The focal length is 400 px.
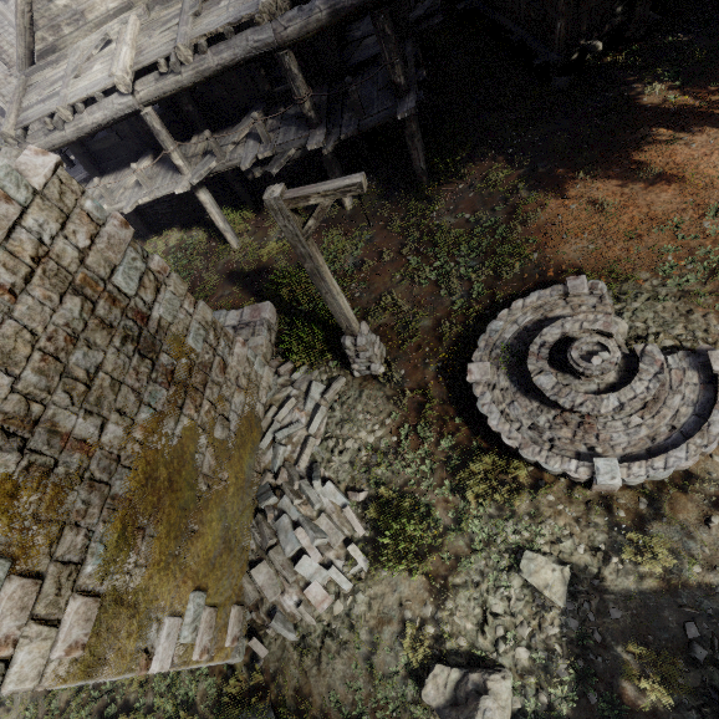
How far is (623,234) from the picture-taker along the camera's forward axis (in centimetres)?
897

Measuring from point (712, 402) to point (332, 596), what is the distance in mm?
7292

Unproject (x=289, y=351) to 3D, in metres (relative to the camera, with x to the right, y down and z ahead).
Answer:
(-1.90, -0.20, 10.68)

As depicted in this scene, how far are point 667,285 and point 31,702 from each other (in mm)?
16190

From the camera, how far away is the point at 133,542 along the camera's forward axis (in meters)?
5.54

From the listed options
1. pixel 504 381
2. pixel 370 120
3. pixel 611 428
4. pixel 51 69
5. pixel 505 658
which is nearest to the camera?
pixel 505 658

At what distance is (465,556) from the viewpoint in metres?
6.94

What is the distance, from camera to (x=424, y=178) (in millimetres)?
11947

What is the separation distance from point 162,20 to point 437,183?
8.47 meters

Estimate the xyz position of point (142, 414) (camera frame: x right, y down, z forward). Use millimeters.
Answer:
(-3361, 863, 6032)

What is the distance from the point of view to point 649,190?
9284 mm

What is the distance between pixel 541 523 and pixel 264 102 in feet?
43.8

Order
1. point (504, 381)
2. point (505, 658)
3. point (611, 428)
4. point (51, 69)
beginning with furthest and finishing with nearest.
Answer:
1. point (51, 69)
2. point (504, 381)
3. point (611, 428)
4. point (505, 658)

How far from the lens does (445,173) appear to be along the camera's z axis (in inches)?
458

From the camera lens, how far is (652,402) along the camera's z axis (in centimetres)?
683

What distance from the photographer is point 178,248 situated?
51.0 feet

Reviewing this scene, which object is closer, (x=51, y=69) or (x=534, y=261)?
(x=534, y=261)

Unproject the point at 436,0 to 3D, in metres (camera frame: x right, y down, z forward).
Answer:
(2.11, -9.97, 11.55)

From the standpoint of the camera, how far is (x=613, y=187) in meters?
9.69

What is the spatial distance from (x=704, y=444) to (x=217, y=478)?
812 cm

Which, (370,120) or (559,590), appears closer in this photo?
(559,590)

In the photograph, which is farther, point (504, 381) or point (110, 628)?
point (504, 381)

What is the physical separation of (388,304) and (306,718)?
8.63m
